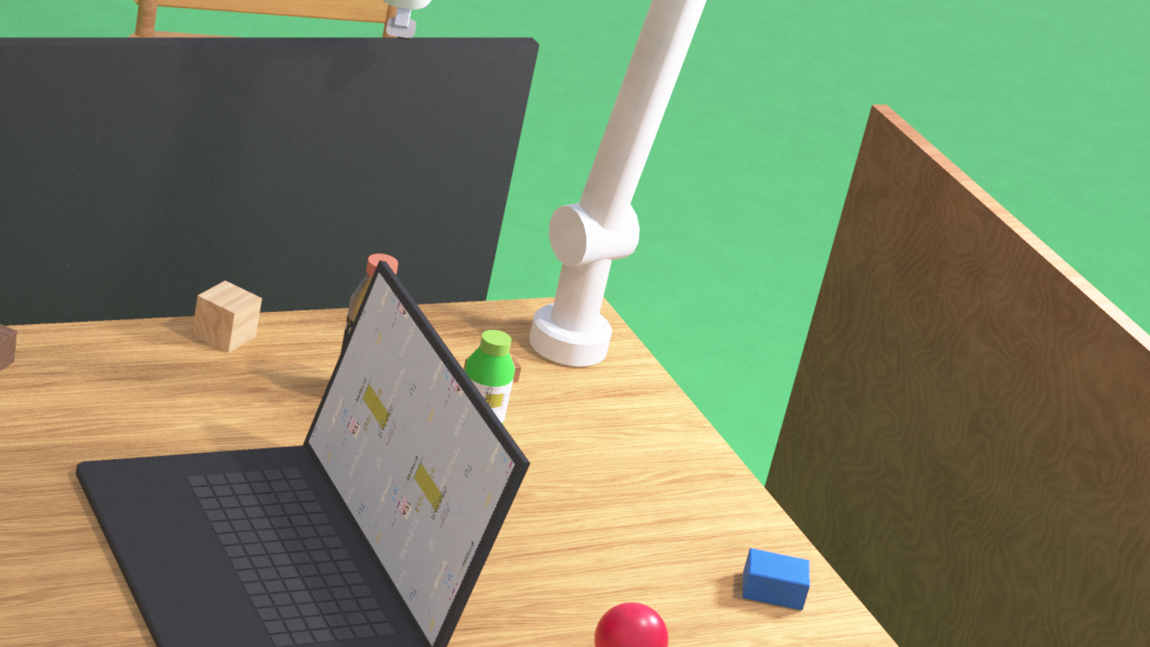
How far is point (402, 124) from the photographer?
300.9 centimetres

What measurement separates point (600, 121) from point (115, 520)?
2.798m

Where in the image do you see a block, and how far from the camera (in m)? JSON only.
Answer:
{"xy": [775, 579], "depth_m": 2.409}

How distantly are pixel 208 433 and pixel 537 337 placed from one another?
0.420 meters

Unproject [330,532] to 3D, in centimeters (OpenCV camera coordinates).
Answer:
(-22.7, 19.4, 235.8)

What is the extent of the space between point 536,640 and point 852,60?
343.2 centimetres

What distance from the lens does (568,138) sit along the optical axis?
4908 mm

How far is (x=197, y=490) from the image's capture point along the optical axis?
2.374 metres

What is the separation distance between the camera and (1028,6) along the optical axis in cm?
608.4

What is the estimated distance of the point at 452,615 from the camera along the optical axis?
7.232ft

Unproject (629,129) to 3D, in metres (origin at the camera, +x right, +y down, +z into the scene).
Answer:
(0.056, -0.199, 2.602)

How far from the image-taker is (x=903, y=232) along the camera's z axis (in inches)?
113.98

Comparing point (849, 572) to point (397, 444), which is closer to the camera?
point (397, 444)

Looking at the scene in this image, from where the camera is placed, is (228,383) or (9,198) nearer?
(228,383)

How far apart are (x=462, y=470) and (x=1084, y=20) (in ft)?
13.658

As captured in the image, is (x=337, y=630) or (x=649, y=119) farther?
(x=649, y=119)

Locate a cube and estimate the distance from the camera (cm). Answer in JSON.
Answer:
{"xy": [227, 316], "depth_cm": 260.9}

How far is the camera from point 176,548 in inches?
90.11

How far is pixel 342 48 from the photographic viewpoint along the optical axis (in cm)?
292.0
